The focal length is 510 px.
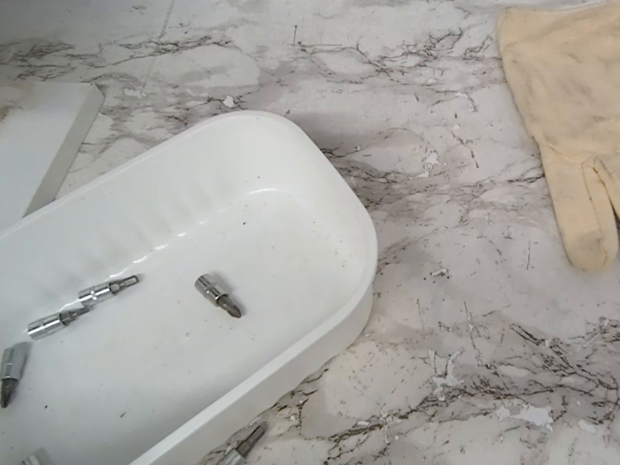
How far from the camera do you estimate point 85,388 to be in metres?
0.348

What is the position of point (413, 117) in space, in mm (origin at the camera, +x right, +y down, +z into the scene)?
(86, -87, 405)

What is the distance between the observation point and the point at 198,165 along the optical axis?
365 millimetres

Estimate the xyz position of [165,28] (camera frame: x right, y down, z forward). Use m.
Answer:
(-0.124, -0.176, 0.523)

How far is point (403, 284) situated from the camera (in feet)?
1.096

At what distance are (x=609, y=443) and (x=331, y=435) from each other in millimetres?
158

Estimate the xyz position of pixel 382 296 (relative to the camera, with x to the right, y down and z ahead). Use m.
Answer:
(0.050, 0.039, 0.334)

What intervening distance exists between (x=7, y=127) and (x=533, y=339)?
0.423 metres

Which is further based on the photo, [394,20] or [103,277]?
[394,20]

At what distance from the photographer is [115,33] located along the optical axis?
0.530 meters

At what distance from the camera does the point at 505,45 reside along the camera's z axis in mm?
404

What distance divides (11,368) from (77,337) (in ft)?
0.117

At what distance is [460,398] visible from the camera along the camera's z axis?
0.945ft

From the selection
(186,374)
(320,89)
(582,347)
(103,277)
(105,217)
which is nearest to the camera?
(582,347)

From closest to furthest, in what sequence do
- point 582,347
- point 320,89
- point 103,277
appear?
point 582,347
point 103,277
point 320,89

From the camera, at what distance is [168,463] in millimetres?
267

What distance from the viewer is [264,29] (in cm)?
49.6

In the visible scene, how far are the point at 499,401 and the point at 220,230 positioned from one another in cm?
22.1

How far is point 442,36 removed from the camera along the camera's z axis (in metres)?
0.446

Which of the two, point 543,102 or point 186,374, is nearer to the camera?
point 186,374

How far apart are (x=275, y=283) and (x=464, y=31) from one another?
0.272m

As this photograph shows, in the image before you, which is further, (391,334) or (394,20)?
(394,20)

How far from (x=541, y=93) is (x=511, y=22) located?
0.079 meters
